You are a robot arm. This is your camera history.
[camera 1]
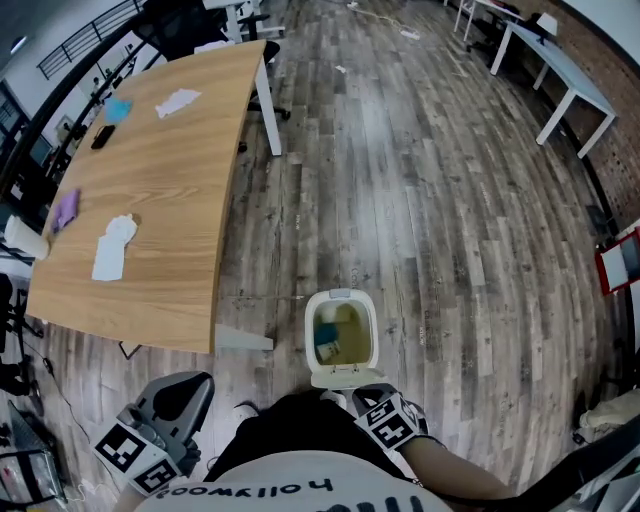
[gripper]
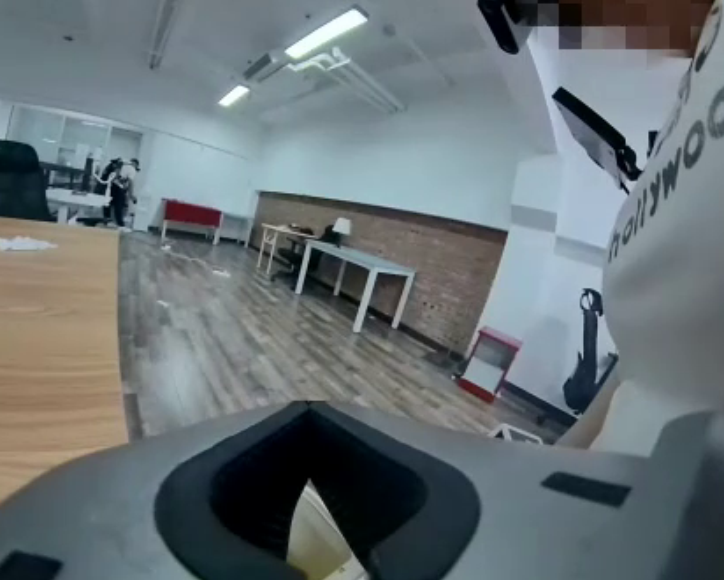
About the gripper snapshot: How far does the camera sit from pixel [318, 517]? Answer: about 0.52 m
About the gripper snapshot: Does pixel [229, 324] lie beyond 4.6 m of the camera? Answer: no
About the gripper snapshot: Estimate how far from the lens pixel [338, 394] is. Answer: about 1.65 m
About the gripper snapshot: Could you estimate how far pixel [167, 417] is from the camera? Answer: about 0.94 m
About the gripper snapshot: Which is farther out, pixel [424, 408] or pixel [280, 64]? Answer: pixel [280, 64]
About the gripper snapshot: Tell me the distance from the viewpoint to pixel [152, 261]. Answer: about 2.74 m
